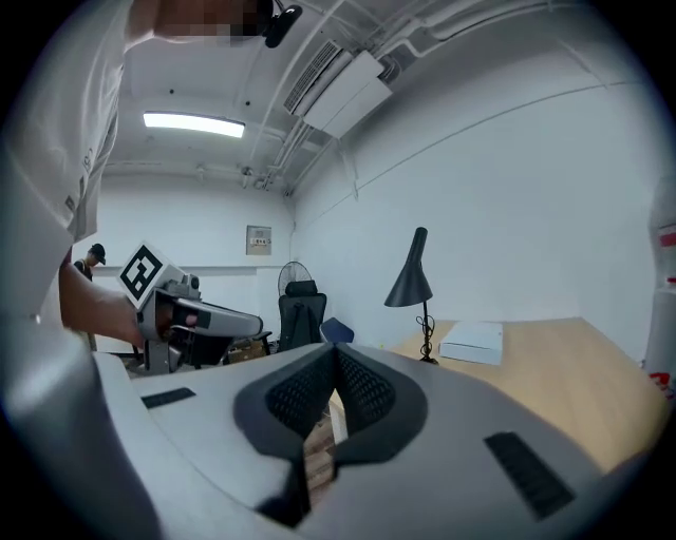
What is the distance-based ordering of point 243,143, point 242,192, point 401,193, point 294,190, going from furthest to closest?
point 294,190
point 242,192
point 243,143
point 401,193

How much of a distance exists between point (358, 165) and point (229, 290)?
8.668 feet

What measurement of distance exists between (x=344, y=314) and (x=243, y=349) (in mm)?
1585

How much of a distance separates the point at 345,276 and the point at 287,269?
3.116 ft

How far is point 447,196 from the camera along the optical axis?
100.6cm

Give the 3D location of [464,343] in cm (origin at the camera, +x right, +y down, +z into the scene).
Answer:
(47.5, 30.0, 47.9)

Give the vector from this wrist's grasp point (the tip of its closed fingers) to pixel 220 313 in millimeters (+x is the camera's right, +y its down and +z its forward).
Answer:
(-126, 2, 44)

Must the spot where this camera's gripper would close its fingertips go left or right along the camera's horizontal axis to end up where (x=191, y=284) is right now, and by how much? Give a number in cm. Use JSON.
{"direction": "left", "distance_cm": 20.1}

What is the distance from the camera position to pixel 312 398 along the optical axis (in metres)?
0.077

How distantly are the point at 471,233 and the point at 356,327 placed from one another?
143.6 cm

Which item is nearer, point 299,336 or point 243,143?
point 299,336

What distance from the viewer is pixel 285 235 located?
3017 mm

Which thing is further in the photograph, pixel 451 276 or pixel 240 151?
pixel 240 151

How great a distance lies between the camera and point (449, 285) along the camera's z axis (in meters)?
1.012

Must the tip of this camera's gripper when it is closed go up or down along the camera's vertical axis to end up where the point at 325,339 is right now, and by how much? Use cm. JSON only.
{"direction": "down", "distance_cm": 41.1}

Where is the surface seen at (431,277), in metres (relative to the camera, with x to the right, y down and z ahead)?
(0.706, 0.102, 1.121)

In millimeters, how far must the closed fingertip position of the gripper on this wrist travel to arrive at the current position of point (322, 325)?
1004

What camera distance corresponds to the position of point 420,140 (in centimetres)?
111.5

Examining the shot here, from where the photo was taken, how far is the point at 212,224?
218.1cm

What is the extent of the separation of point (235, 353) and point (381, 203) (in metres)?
2.665

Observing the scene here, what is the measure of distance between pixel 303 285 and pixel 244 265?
146.4 centimetres

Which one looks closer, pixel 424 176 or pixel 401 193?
pixel 424 176

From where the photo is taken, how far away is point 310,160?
2.523 meters

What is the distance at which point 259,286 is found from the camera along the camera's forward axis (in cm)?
256.0

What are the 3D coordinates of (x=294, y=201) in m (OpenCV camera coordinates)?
(-0.965, -1.343, 3.208)

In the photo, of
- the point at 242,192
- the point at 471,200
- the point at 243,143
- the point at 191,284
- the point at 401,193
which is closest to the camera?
the point at 191,284

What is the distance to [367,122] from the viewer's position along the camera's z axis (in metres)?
1.606
